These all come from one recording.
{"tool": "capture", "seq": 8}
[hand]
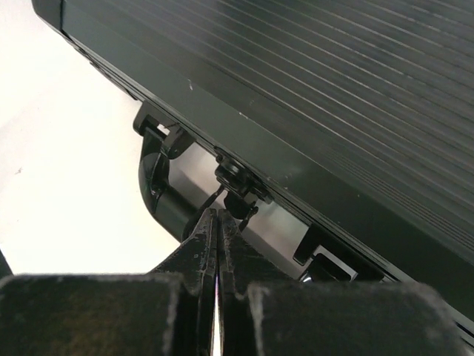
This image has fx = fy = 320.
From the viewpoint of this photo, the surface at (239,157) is 127 mm away.
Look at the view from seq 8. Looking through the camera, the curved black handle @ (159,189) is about 203 mm away.
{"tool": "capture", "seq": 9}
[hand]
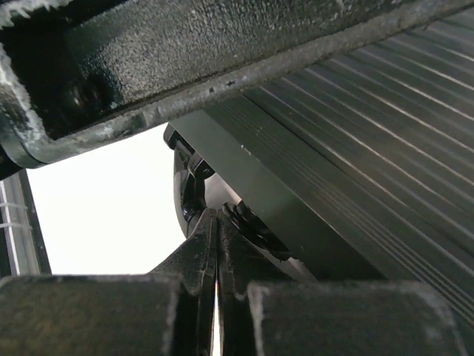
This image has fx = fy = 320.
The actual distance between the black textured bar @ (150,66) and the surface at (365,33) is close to 40 mm.
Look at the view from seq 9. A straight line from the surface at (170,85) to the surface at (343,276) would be 59 mm long.
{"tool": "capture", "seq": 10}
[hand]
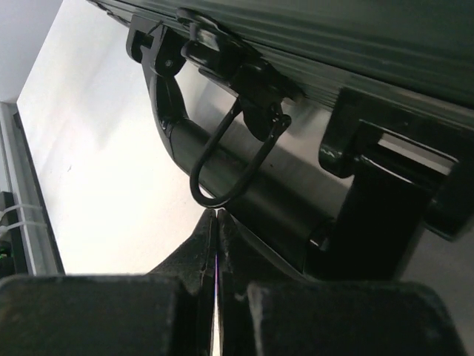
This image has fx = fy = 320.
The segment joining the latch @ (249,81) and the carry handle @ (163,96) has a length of 65 mm.
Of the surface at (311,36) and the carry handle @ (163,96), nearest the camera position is the surface at (311,36).
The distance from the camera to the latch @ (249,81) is 101 mm.
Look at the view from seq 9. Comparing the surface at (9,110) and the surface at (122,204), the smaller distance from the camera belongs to the surface at (9,110).
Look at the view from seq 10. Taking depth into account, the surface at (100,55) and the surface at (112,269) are 193 mm apart.
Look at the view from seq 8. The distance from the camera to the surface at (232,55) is 125 mm.
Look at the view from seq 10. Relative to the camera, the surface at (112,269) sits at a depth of 202 mm.
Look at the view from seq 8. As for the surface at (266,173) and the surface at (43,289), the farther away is the surface at (266,173).
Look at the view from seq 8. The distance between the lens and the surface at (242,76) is 123 mm.
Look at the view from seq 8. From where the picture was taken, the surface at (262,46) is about 123 mm away.
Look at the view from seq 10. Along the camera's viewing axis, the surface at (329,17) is 53 mm out.
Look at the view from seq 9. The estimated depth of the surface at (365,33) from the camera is 58 mm.
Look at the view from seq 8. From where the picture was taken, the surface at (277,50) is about 121 mm away.
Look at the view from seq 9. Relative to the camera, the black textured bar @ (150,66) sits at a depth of 60 mm.
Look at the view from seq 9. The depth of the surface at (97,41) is 58 mm.
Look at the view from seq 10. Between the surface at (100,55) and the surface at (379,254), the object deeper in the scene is the surface at (100,55).
